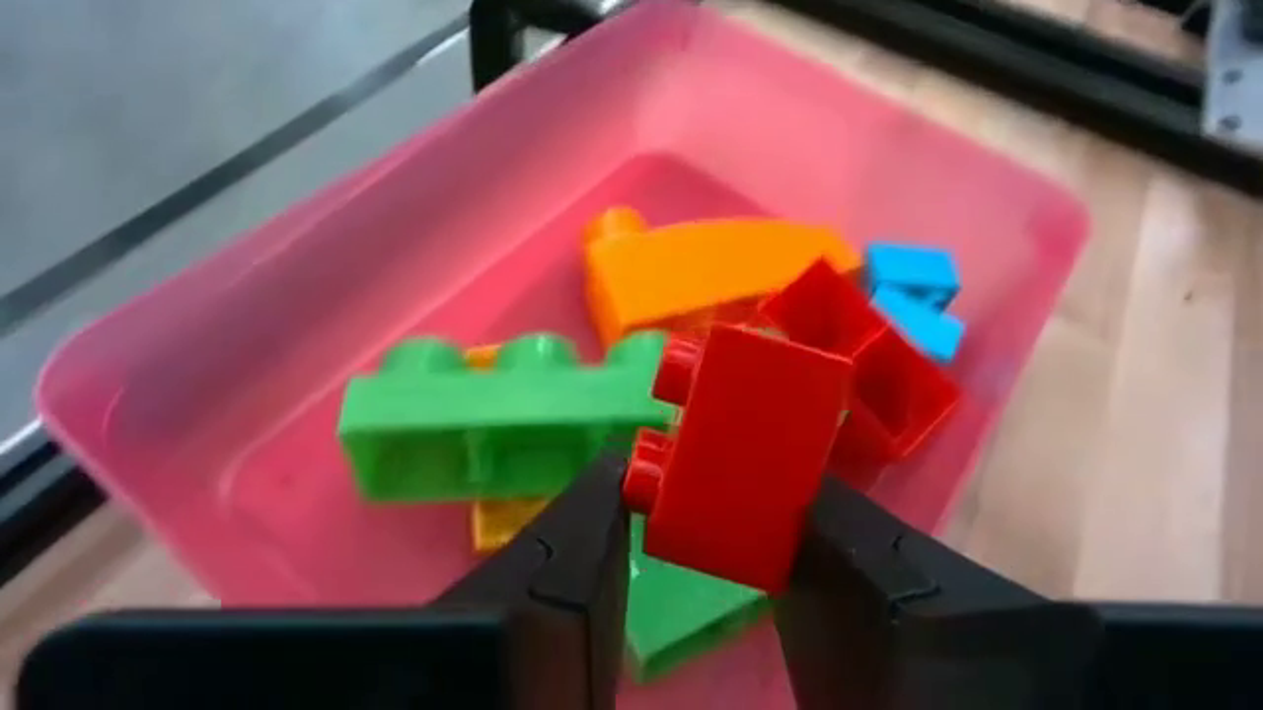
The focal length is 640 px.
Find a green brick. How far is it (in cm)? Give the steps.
Position in the image: (494, 413)
Opposite edges: (506, 344), (509, 500)
Span in pixels = sqrt((509 - 506)**2 + (500 - 344)**2) = 156 px
Actual span ~ 3.9 cm
Depth = focal length * actual span / span in pixels = 640 * 3.9 / 156 = 16.0 cm
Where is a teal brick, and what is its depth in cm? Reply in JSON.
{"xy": [912, 292], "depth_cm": 21.4}
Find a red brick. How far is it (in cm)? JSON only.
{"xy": [746, 454], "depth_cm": 8.1}
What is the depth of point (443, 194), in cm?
23.0
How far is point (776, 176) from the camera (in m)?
0.28
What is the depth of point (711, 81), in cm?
28.7
